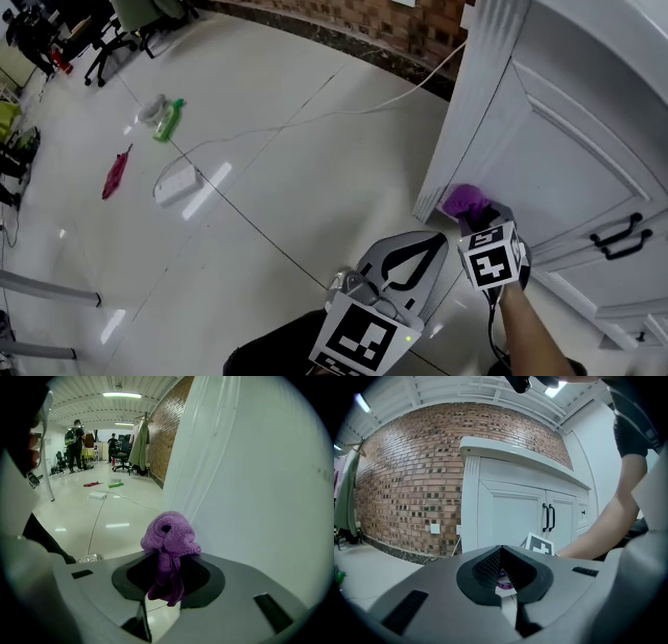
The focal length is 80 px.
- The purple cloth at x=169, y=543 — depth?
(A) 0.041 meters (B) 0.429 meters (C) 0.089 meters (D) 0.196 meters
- (C) 0.089 meters
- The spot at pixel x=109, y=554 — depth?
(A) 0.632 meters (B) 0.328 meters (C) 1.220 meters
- (B) 0.328 meters
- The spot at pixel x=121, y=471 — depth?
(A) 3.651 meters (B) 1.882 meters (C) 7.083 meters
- (B) 1.882 meters
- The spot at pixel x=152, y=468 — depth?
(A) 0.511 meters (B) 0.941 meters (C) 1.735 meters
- (C) 1.735 meters
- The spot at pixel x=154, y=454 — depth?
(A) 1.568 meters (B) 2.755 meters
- (A) 1.568 meters
